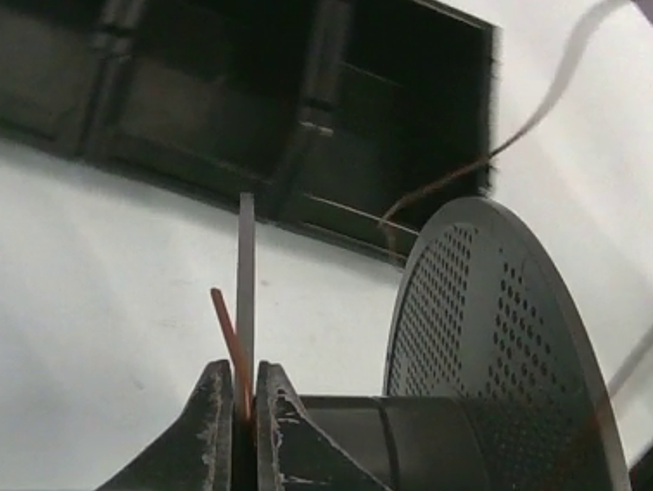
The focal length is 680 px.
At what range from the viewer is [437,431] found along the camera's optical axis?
0.584 feet

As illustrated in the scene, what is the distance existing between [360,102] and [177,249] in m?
0.194

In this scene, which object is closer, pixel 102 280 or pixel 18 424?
pixel 18 424

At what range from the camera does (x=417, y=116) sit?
0.535m

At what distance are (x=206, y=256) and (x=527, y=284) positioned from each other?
11.69 inches

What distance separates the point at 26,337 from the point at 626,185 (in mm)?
505

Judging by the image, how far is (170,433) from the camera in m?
0.098

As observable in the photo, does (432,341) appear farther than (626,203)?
No

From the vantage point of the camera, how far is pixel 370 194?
0.497 metres

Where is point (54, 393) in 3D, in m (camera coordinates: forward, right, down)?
(0.355, -0.150, 0.081)

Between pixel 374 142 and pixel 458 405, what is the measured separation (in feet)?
1.162

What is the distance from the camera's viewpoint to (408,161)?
51.9cm

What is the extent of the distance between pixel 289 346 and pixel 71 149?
0.581ft

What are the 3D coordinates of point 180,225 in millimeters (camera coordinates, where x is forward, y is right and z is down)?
(427, -94, -13)

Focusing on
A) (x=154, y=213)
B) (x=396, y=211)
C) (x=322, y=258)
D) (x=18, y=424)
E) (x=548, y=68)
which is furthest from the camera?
(x=548, y=68)

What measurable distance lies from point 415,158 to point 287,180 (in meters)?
0.142

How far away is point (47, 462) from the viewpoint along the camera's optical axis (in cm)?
33.9

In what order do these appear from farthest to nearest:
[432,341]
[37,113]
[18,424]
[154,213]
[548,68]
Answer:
[548,68], [154,213], [37,113], [18,424], [432,341]

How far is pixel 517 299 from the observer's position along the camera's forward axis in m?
0.160

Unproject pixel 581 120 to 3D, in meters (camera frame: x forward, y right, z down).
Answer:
(0.626, 0.222, -0.109)

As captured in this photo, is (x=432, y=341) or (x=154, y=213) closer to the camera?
(x=432, y=341)

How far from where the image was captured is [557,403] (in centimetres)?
13.9

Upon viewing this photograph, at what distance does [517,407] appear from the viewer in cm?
15.4
